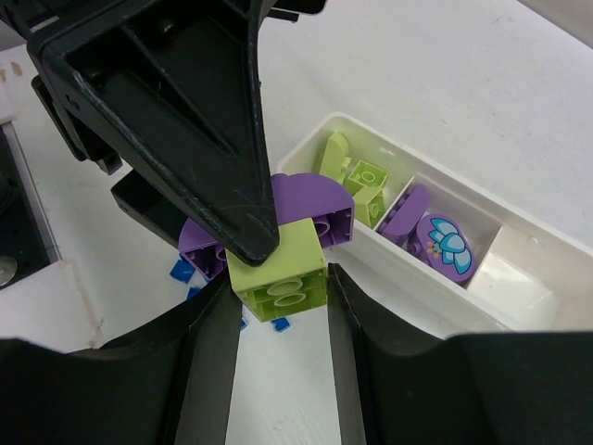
How far apart are the point at (233, 261) and the point at (402, 229) in real space, point to point in cm?
Answer: 22.1
If I'm looking through this camera, how far away is the point at (365, 322) in cm?
Answer: 8.6
Can you tell how far the point at (196, 121) is from the camera in cm?
Answer: 11.5
What's the camera depth reading for the point at (526, 69) in cm?
Answer: 47.2
I'm wondering how far the point at (435, 156) is from the point at (523, 254). Report lengths in cm.
Answer: 13.8
How far is it from the point at (365, 322) over to the point at (526, 69) in cm?
Answer: 52.9
